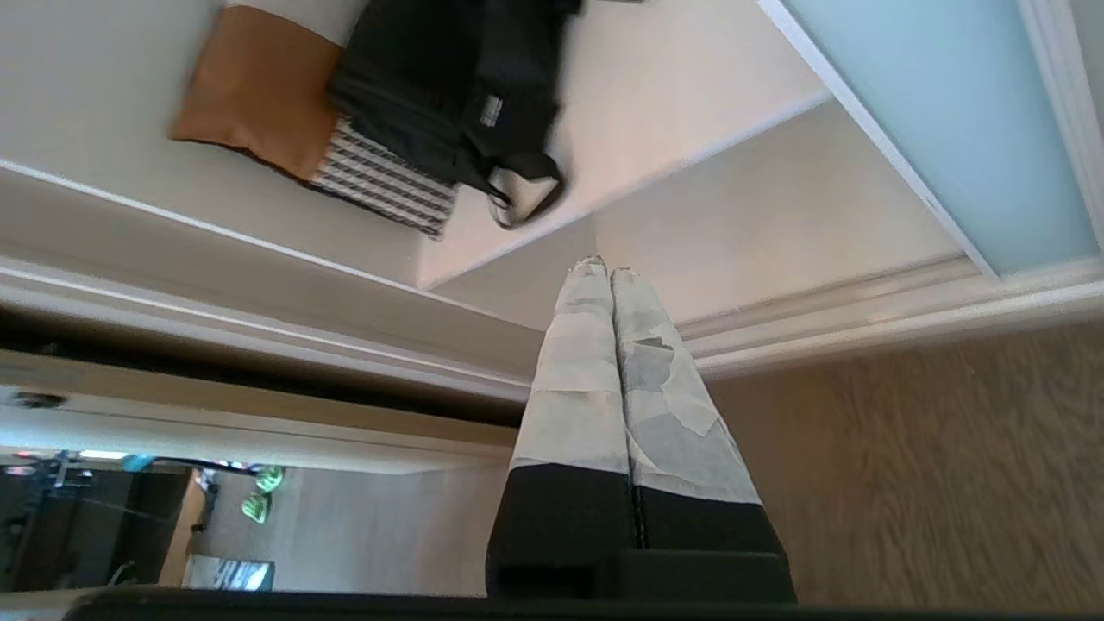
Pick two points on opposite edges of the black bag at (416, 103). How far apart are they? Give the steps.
Actual size ≈ 31.6 cm
Edge pixels: (329, 96), (555, 115)
Size in pixels = √((555 − 329)² + (115 − 96)²) = 227 px
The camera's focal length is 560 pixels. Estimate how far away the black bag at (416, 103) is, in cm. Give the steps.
Distance from the camera = focal length × actual size ÷ size in pixels = 560 × 31.6 ÷ 227 = 78.0 cm
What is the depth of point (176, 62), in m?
0.770
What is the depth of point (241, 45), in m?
0.733
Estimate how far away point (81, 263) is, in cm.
68.7
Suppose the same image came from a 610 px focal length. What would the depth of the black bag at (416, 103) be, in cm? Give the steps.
Distance from the camera = focal length × actual size ÷ size in pixels = 610 × 31.6 ÷ 227 = 84.9 cm
